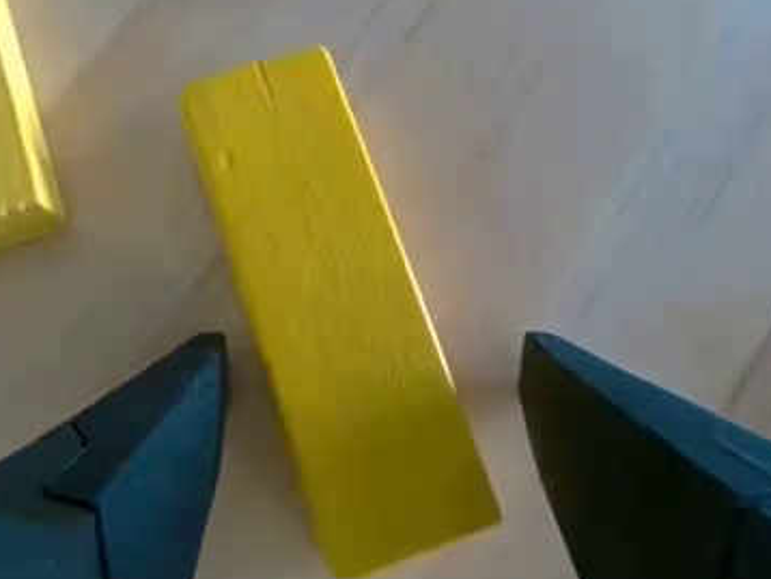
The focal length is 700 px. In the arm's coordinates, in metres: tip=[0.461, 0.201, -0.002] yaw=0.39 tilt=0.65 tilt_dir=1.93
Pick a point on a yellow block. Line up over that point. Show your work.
Yellow block: pixel (334, 394)
Spot straight below the gripper: (383, 364)
Error right in the picture ≈ -0.008 m
Error up in the picture ≈ -0.005 m
Picture right, in the arm's axes = (cos(yaw), sin(yaw)) = (cos(0.39), sin(0.39)) = (0.925, 0.380)
Picture up, in the arm's axes = (-sin(yaw), cos(yaw)) = (-0.380, 0.925)
Move = error right × picture right + error up × picture up = -0.008 × (0.925, 0.380) + (-0.005) × (-0.380, 0.925) = (-0.006, -0.008) m
New position = tip + move = (0.461, 0.201) + (-0.006, -0.008) = (0.455, 0.193) m
Length of the move = √((-0.006)² + (-0.008)²) = 0.010 m
Lined up to begin with (within 0.02 m)? 0.010 < 0.02, so yes
